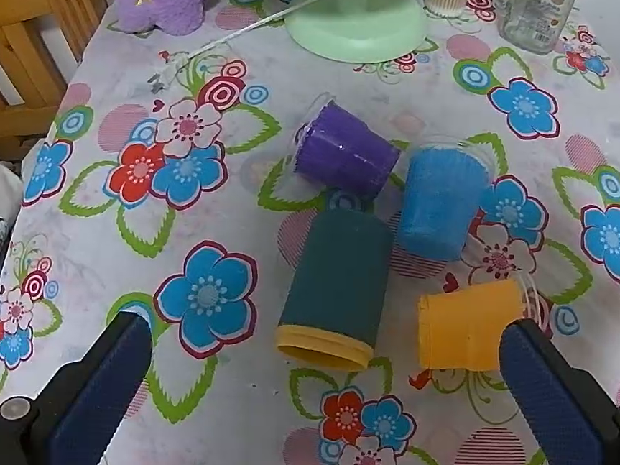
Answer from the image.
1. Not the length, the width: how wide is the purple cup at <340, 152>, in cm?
approximately 7.9 centimetres
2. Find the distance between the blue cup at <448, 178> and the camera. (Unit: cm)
approximately 32.9 centimetres
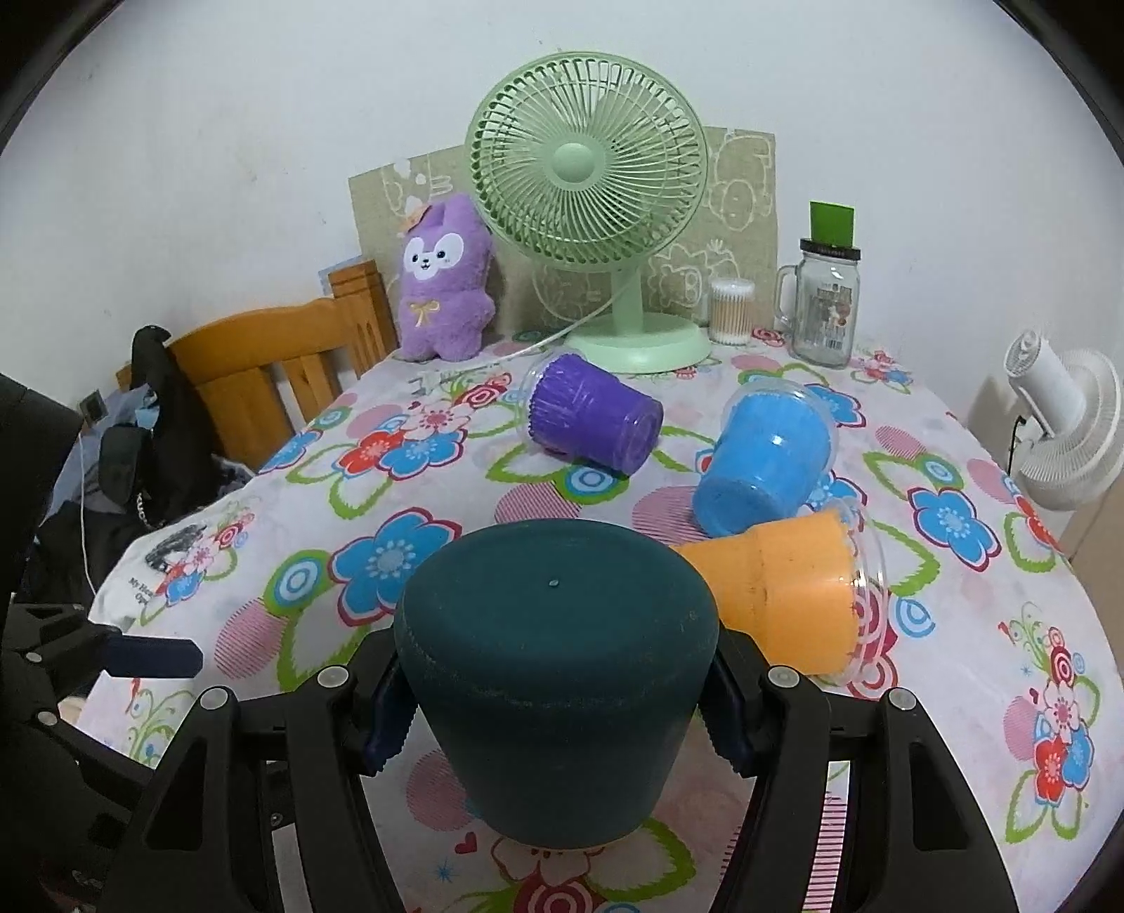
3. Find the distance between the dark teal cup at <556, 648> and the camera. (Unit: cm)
approximately 6.7 centimetres
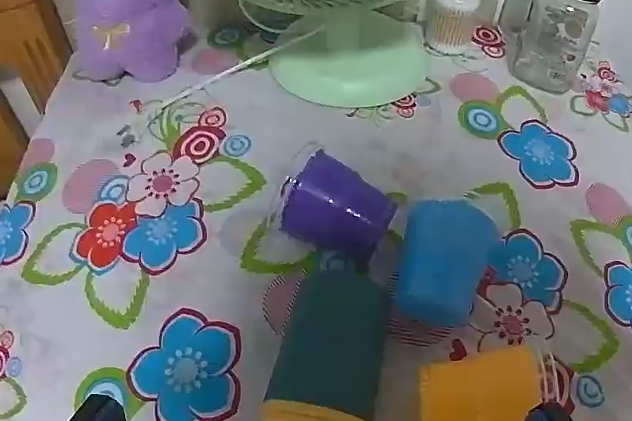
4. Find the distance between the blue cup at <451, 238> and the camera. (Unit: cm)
approximately 32.7 centimetres
